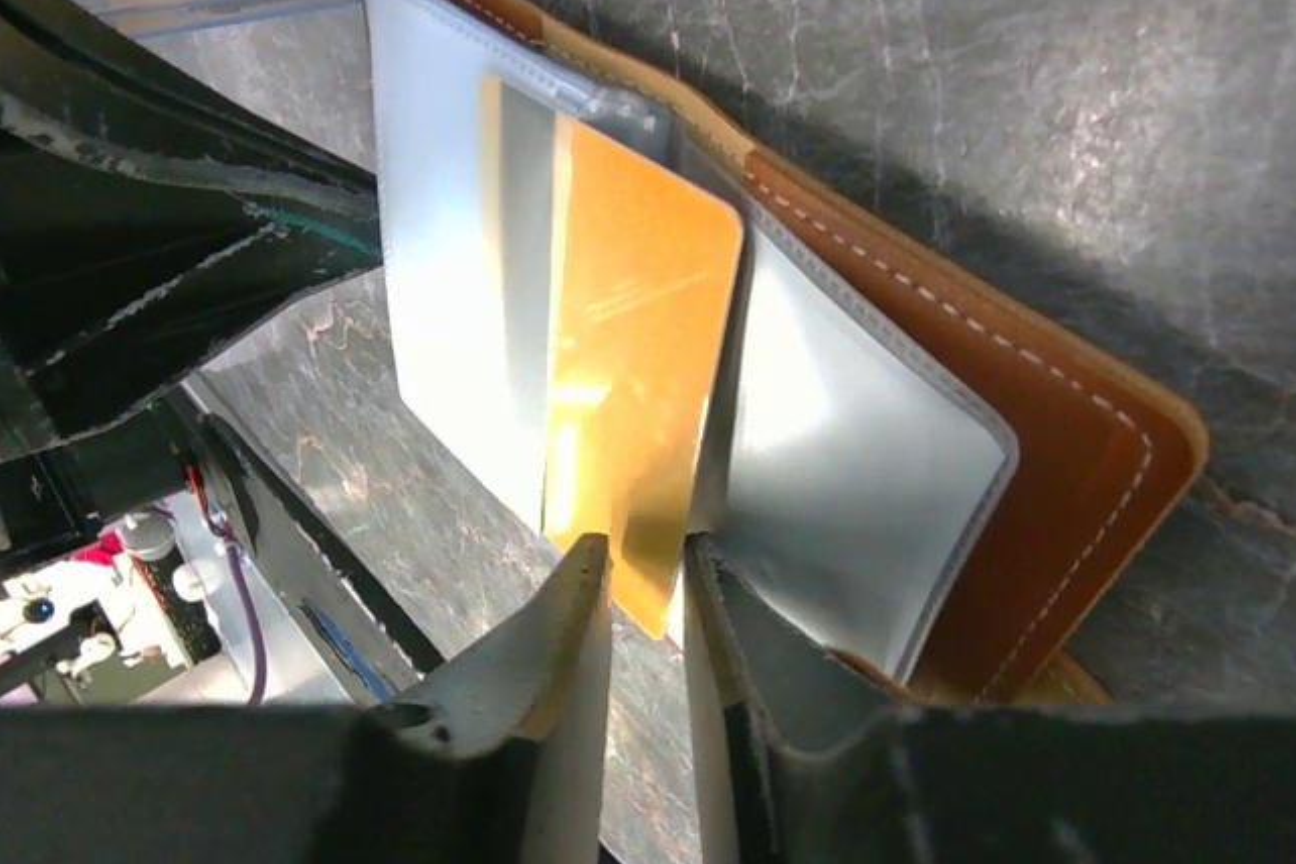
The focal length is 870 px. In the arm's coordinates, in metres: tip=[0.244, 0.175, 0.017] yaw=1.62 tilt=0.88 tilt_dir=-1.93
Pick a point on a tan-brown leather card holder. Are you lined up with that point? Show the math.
Tan-brown leather card holder: pixel (1109, 430)
Going straight down, the gripper lands at: (649, 549)
Gap right in the picture ≈ 0.063 m
Gap up in the picture ≈ 0.051 m
Picture right, in the arm's axes = (cos(yaw), sin(yaw)) = (cos(1.62), sin(1.62)) = (-0.049, 0.999)
Picture up, in the arm's axes = (-sin(yaw), cos(yaw)) = (-0.999, -0.049)
Move = gap right * picture right + gap up * picture up = 0.063 * (-0.049, 0.999) + 0.051 * (-0.999, -0.049) = (-0.054, 0.060) m
New position = tip + move = (0.244, 0.175) + (-0.054, 0.060) = (0.190, 0.235) m
Length of the move = sqrt((-0.054)^2 + 0.060^2) = 0.081 m
Lined up (within 0.02 m)? 0.081 >= 0.02, so no
